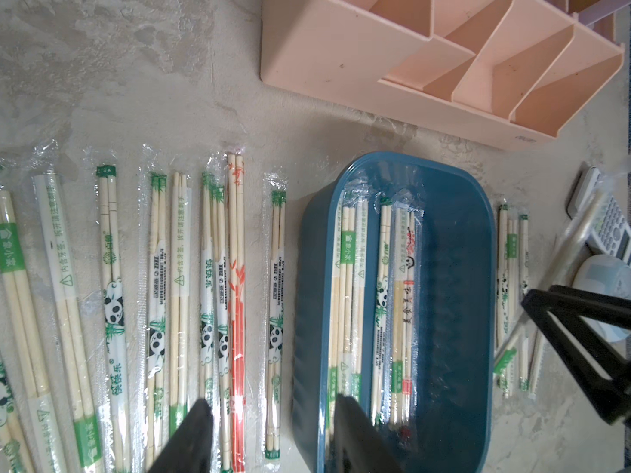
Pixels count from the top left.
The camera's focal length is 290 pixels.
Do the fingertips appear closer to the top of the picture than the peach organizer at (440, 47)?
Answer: No.
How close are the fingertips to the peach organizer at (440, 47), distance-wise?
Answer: 263 mm.
